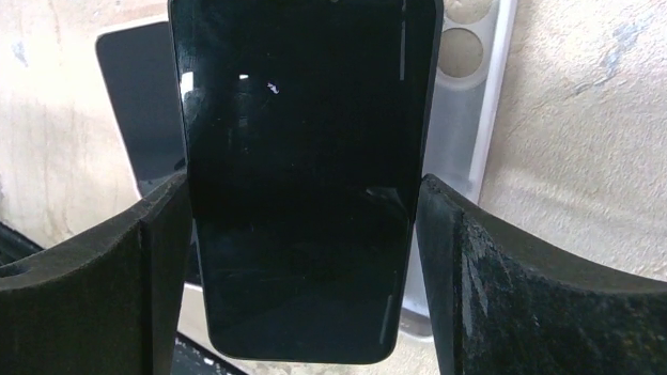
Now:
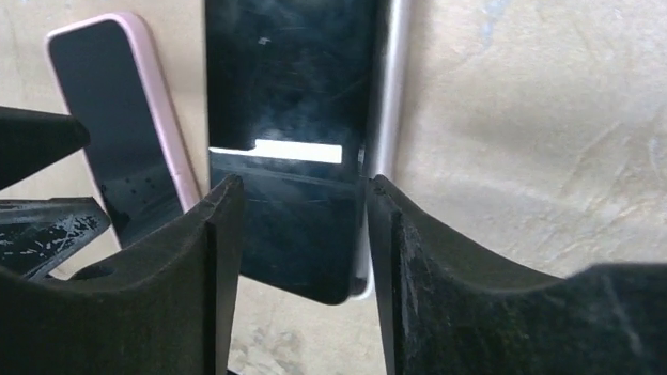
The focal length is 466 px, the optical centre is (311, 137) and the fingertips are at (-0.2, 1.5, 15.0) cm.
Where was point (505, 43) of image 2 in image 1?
[634, 75]
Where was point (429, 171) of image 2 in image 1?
[521, 209]
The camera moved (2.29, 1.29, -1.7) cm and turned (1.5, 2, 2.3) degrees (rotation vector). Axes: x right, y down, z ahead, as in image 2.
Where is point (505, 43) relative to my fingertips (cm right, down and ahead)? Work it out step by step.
In image 1: (634, 75)
Lens distortion: small
Without the rotation = (634, 75) rotated by (-1.5, -2, -2.3) degrees = (607, 76)
Disparity in x = 607 − 505 = 102 px
Pixels from centre = 607 − 311 = 296 px
Depth = (focal length × move right − pixels from centre × move ahead) ÷ disparity = (466 × 2.29 − 296 × (-1.7)) ÷ 102 = (1067.14 − (-503.2)) ÷ 102 = 1570.34 ÷ 102 = 15.4 cm
Right of the camera = (x − centre x) × depth ÷ focal length = (505 − 311) × 15.4 ÷ 466 = 6.4 cm
Down from the camera = (y − centre y) × depth ÷ focal length = (43 − 137) × 15.4 ÷ 466 = -3.1 cm
From the fingertips = (right, down, depth) − fingertips = (6.4, -3.1, 15.4) − (-0.2, 1.5, 15.0) = (6.6, -4.6, 0.4) cm
Is that point where the fingertips would close? no
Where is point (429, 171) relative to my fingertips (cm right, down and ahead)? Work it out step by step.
In image 1: (521, 209)
Lens distortion: small
Without the rotation = (521, 209) rotated by (-1.5, -2, -2.3) degrees = (505, 212)
Disparity in x = 505 − 429 = 76 px
Pixels from centre = 505 − 311 = 194 px
Depth = (focal length × move right − pixels from centre × move ahead) ÷ disparity = (466 × 2.29 − 194 × (-1.7)) ÷ 76 = (1067.14 − (-329.8)) ÷ 76 = 1396.94 ÷ 76 = 18.4 cm
Right of the camera = (x − centre x) × depth ÷ focal length = (429 − 311) × 18.4 ÷ 466 = 4.7 cm
Down from the camera = (y − centre y) × depth ÷ focal length = (171 − 137) × 18.4 ÷ 466 = 1.3 cm
From the fingertips = (right, down, depth) − fingertips = (4.7, 1.3, 18.4) − (-0.2, 1.5, 15.0) = (4.9, -0.2, 3.4) cm
Is that point where the fingertips would close? no
